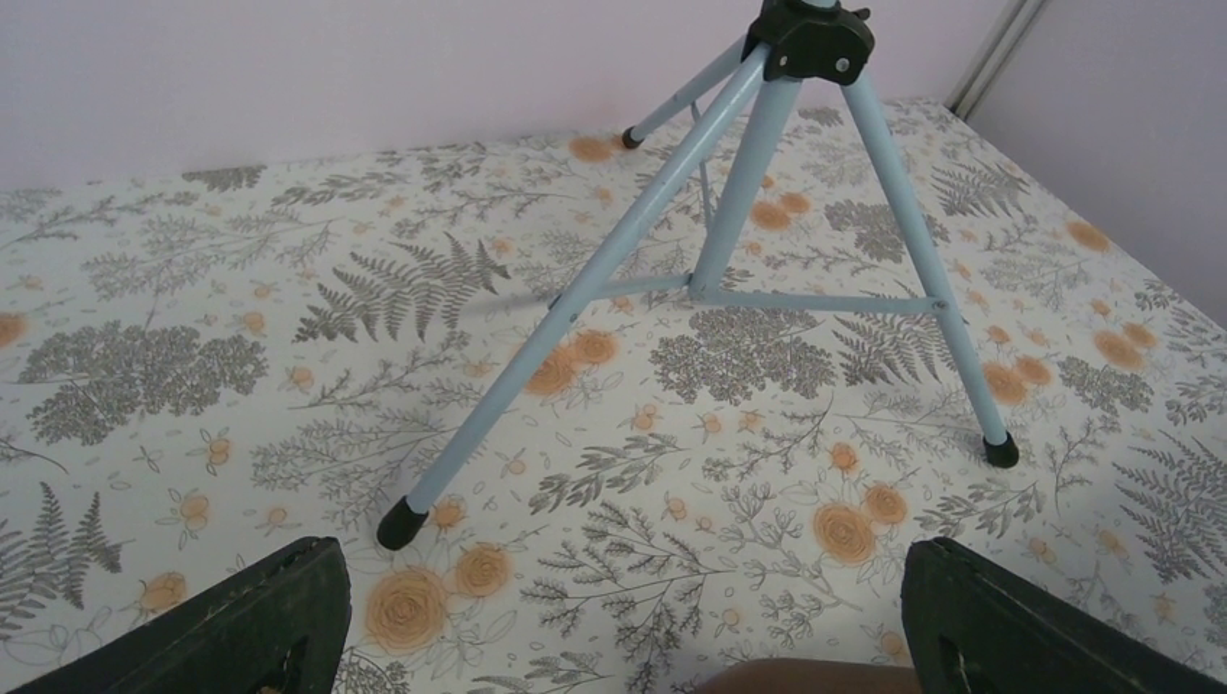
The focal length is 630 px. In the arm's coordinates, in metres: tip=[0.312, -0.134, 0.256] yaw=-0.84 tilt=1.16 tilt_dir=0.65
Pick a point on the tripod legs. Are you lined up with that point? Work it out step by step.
Tripod legs: pixel (579, 289)
Spot straight below the gripper: below the picture
Offset right in the picture ~ -0.002 m
Offset up in the picture ~ 0.182 m
Picture right, in the arm's axes = (cos(yaw), sin(yaw)) = (cos(-0.84), sin(-0.84)) = (0.667, -0.745)
Picture up, in the arm's axes = (-sin(yaw), cos(yaw)) = (0.745, 0.667)
Move = offset right * picture right + offset up * picture up = -0.002 * (0.667, -0.745) + 0.182 * (0.745, 0.667) = (0.134, 0.123) m
Goal = tip + move = (0.312, -0.134) + (0.134, 0.123) = (0.446, -0.011) m
Distance to move = sqrt(0.134**2 + 0.123**2) = 0.182 m
Lined up (within 0.02 m)? 0.182 >= 0.02, so no
